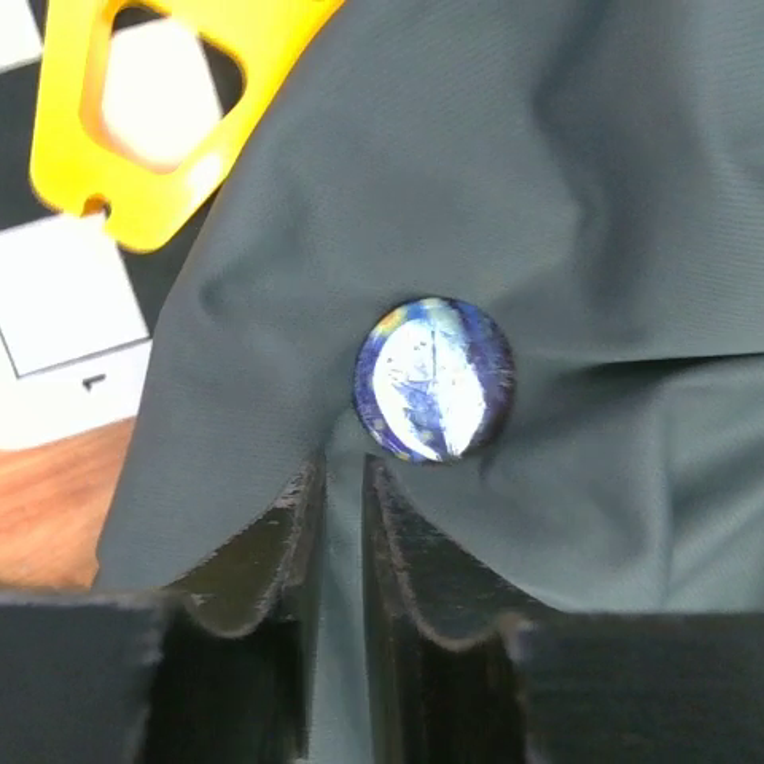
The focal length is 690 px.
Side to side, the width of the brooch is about 4 centimetres.
